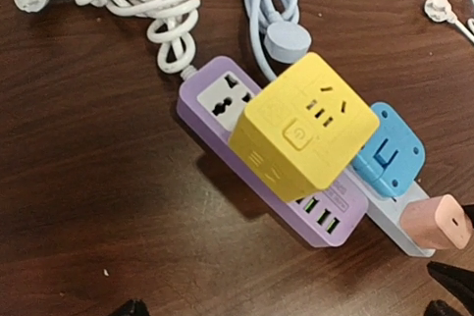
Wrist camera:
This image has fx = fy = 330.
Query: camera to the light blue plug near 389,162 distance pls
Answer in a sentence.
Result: The distance between the camera and the light blue plug near 389,162 comes out to 242 millimeters.
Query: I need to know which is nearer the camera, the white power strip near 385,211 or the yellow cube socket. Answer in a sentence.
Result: Between the white power strip near 385,211 and the yellow cube socket, the one closer to the camera is the yellow cube socket.
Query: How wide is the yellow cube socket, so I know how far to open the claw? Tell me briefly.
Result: Width-wise, the yellow cube socket comes in at 78 millimeters.
